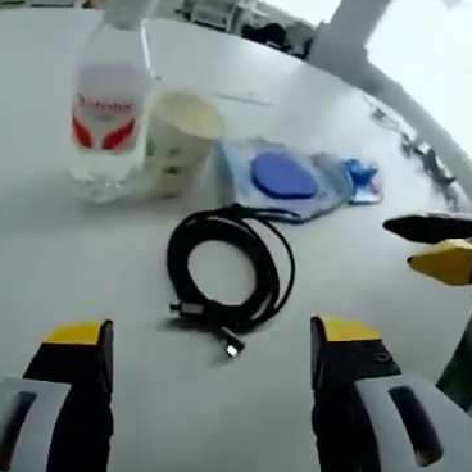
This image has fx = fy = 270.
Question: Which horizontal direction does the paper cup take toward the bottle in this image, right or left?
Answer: left

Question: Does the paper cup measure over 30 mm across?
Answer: yes

